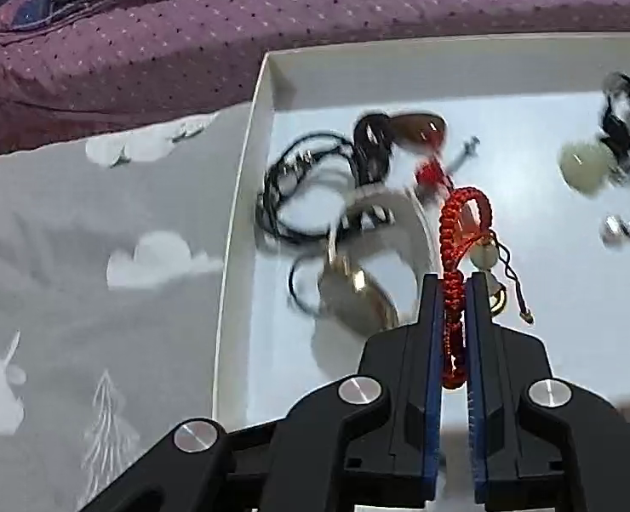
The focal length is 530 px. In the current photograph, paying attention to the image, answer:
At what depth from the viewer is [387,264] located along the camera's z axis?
0.276 m

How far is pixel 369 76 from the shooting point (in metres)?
0.327

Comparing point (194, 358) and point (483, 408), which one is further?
point (194, 358)

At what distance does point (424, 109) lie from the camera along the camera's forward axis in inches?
12.81

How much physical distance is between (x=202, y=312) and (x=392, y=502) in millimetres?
222

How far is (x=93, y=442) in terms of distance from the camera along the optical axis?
259 millimetres

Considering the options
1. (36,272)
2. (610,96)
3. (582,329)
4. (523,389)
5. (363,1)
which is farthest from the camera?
(363,1)

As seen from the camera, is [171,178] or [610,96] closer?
[610,96]

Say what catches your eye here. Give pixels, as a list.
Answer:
- red bracelet (464,228)

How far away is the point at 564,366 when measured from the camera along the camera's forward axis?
229 millimetres

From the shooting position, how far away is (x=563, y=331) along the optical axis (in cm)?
23.8

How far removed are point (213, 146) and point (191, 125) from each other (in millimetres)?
33

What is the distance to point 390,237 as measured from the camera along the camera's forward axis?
11.18 inches

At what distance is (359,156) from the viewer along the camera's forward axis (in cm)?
29.1

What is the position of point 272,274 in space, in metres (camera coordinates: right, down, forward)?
(-0.023, 0.010, 0.288)

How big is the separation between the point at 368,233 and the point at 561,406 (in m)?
0.218

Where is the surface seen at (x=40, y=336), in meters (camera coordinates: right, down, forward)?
(-0.175, 0.056, 0.297)

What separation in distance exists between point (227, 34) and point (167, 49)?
12.7 cm
